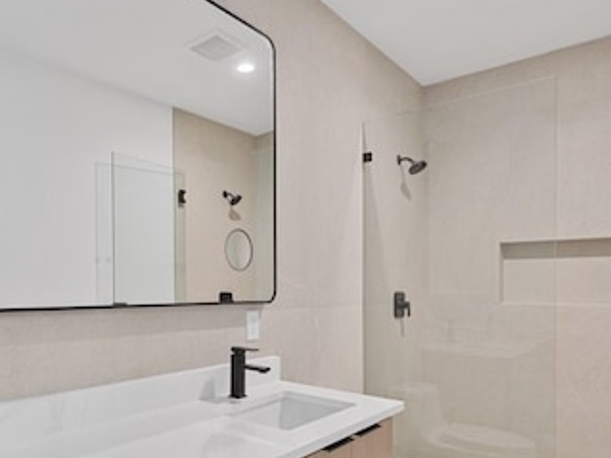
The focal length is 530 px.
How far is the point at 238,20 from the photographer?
6.54ft

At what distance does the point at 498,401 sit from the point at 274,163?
63.8 inches

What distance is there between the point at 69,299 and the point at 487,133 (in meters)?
2.28

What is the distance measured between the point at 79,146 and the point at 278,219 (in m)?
0.93

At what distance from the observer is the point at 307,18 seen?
2464mm

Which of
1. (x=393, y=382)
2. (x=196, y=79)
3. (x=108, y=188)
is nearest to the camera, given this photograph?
(x=108, y=188)

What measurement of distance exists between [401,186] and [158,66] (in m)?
1.72

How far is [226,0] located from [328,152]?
2.71ft

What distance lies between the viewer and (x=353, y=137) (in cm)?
279

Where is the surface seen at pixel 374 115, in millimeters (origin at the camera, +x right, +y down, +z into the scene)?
(332, -584, 3016)

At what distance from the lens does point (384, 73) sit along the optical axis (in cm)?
317

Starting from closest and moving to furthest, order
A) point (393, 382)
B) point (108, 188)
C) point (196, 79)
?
point (108, 188) → point (196, 79) → point (393, 382)

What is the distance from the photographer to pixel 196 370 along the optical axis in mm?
1689

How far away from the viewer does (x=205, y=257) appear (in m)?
1.78

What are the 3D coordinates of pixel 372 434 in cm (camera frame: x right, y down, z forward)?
(20, 64, 165)

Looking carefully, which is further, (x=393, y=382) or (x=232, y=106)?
(x=393, y=382)

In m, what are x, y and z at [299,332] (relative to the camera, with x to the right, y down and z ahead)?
(-0.04, 0.45, 2.24)

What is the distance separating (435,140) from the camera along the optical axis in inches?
121

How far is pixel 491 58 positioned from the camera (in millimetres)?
3328

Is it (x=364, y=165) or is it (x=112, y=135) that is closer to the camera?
(x=112, y=135)

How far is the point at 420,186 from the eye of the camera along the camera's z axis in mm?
3132

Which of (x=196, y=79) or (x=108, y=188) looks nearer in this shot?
(x=108, y=188)

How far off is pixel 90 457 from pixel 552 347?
224 cm
